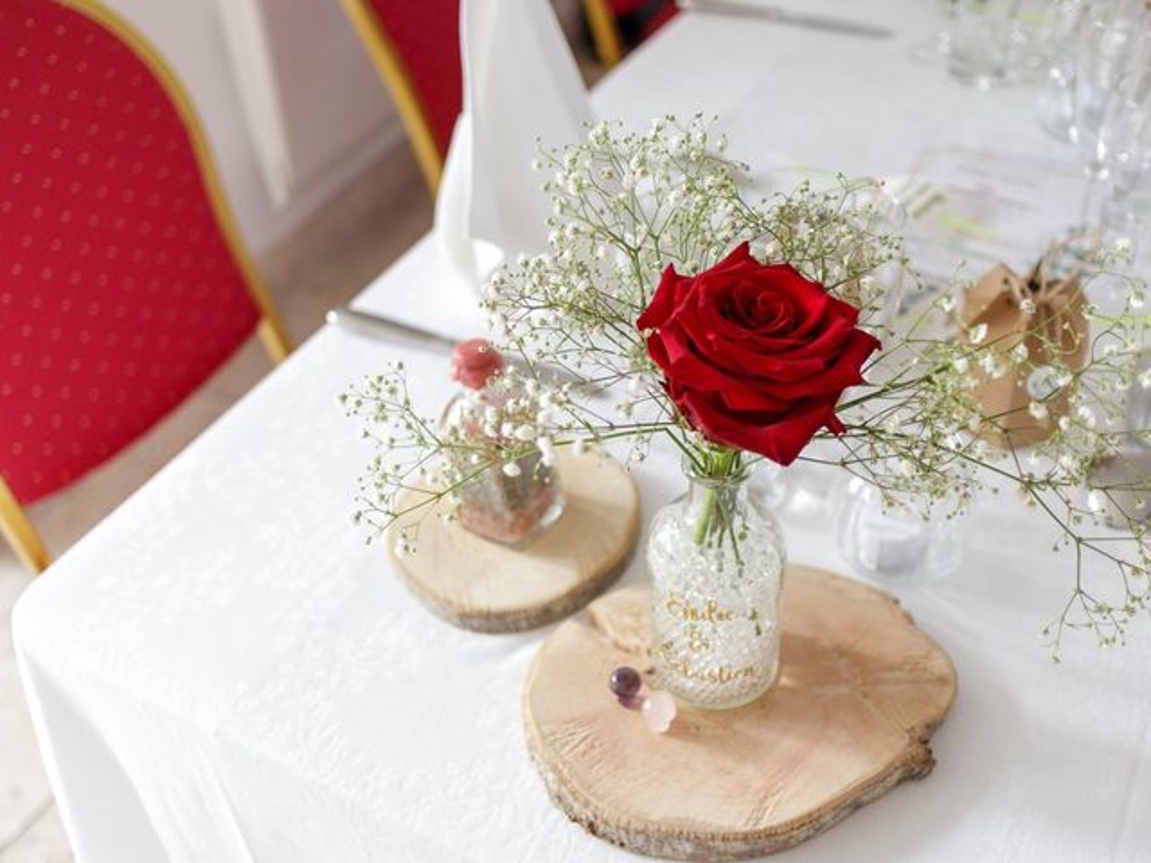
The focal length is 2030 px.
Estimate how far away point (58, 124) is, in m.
1.441
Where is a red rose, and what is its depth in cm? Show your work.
Pixel: (754, 353)
Endpoints: (651, 302), (840, 394)
Size in pixels = √((840 − 651)² + (394 − 302)²) = 210 px
Real size ≈ 9.1 cm
Distance from the camera = focal length × real size / size in pixels = 2030 × 9.1 / 210 = 88.0 cm
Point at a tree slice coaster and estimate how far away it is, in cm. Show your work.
Pixel: (743, 750)
Endpoints: (535, 761), (952, 693)
Size in pixels = √((952 − 535)² + (761 − 693)²) = 423 px
Real size ≈ 22.2 cm
Distance from the camera = focal length × real size / size in pixels = 2030 × 22.2 / 423 = 106.5 cm
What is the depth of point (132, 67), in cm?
149.1
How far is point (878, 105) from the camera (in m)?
1.629
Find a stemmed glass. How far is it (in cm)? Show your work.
Pixel: (1103, 97)
Endpoints: (1085, 223), (1115, 15)
Size in pixels = √((1115 − 1085)² + (223 − 15)²) = 210 px
Real size ≈ 14.7 cm
Distance from the camera = focal length × real size / size in pixels = 2030 × 14.7 / 210 = 142.1 cm
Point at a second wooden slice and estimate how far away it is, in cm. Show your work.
Pixel: (531, 567)
Endpoints: (423, 601), (637, 511)
Size in pixels = √((637 − 423)² + (601 − 511)²) = 232 px
Real size ≈ 13.3 cm
Distance from the camera = focal length × real size / size in pixels = 2030 × 13.3 / 232 = 116.4 cm
